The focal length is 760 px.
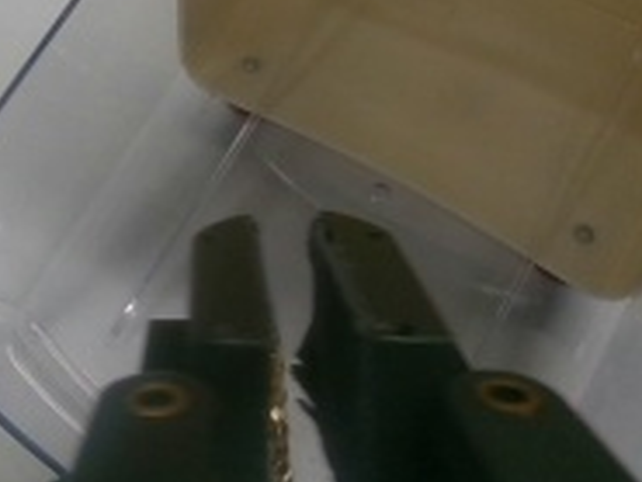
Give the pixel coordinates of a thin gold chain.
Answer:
(279,445)

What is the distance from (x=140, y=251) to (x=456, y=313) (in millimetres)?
82

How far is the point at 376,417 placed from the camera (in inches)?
3.05

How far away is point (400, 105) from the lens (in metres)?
0.202

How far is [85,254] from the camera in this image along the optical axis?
191mm

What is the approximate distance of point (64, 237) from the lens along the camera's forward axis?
0.193 metres

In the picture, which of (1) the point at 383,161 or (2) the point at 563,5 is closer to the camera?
(1) the point at 383,161

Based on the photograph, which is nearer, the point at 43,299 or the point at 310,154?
the point at 43,299

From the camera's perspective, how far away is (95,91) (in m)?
0.217

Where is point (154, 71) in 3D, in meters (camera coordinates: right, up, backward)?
(-0.050, 0.051, -0.223)

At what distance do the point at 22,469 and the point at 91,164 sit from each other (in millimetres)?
84

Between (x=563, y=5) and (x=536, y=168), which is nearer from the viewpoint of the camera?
(x=536, y=168)

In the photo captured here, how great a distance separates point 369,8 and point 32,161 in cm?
10.4

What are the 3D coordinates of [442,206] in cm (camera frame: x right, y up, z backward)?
(2.9, 0.8, -18.8)

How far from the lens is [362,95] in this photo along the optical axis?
0.203 meters

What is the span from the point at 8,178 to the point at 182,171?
48mm

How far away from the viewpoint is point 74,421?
0.171 m

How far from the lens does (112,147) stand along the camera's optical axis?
208 millimetres
